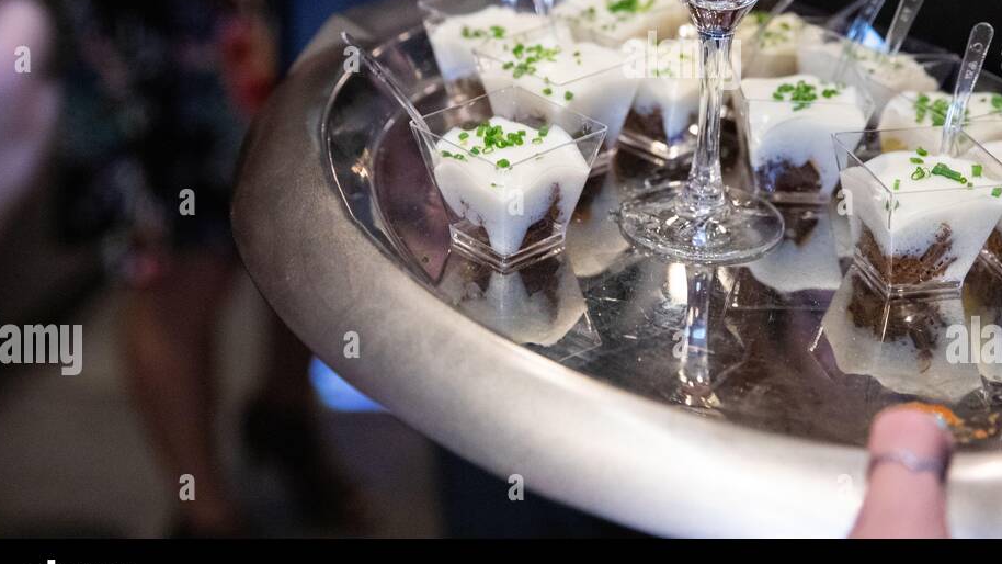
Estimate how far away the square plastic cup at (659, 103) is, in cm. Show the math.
Opposite edges: (684, 25), (665, 164)
Physical size across the line of sight ≈ 6.1 cm
Size in pixels = √((684 − 665)² + (164 − 25)²) = 140 px
Focal length ≈ 1510 px
Depth = focal length × physical size / size in pixels = 1510 × 6.1 / 140 = 65.8 cm
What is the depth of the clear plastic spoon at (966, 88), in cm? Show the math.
Opposite edges: (985, 22), (945, 153)
Physical size across the line of sight ≈ 5.3 cm
Size in pixels = √((985 − 945)² + (153 − 22)²) = 137 px
Depth = focal length × physical size / size in pixels = 1510 × 5.3 / 137 = 58.4 cm
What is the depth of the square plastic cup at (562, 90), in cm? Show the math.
Opposite edges: (478, 47), (625, 121)
Physical size across the line of sight ≈ 7.0 cm
Size in pixels = √((625 − 478)² + (121 − 47)²) = 165 px
Depth = focal length × physical size / size in pixels = 1510 × 7.0 / 165 = 64.1 cm
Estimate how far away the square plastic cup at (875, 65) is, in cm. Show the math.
Opposite edges: (797, 48), (938, 89)
Physical size across the line of sight ≈ 6.5 cm
Size in pixels = √((938 − 797)² + (89 − 48)²) = 147 px
Depth = focal length × physical size / size in pixels = 1510 × 6.5 / 147 = 66.8 cm
